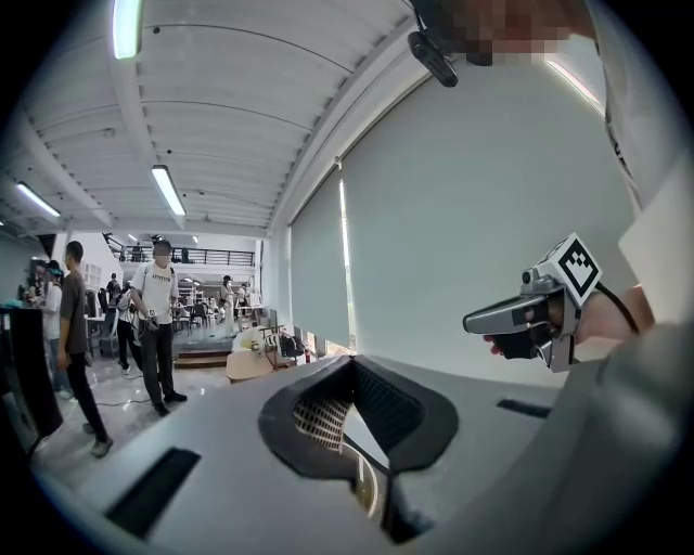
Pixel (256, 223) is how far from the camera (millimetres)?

Depth: 3377 mm.

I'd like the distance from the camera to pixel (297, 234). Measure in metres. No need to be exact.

It's roughly 2.56 m from the lens.

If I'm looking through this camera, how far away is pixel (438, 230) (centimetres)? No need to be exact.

Somewhere near 76 cm.

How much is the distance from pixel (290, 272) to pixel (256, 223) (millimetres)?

About 1645 mm, straight-line.

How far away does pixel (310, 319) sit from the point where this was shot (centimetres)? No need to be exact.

Around 202 cm.

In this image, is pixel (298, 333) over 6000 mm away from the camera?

No

